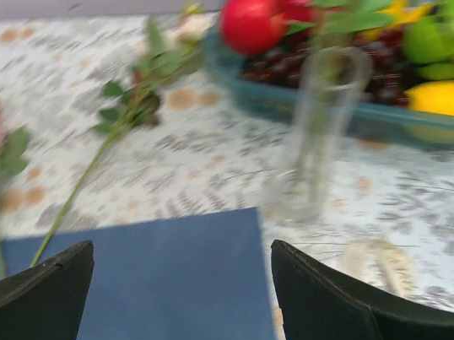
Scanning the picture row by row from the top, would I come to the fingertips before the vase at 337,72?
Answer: No.
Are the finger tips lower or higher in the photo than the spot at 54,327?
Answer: Higher.
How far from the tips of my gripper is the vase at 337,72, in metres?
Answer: 0.158 metres.
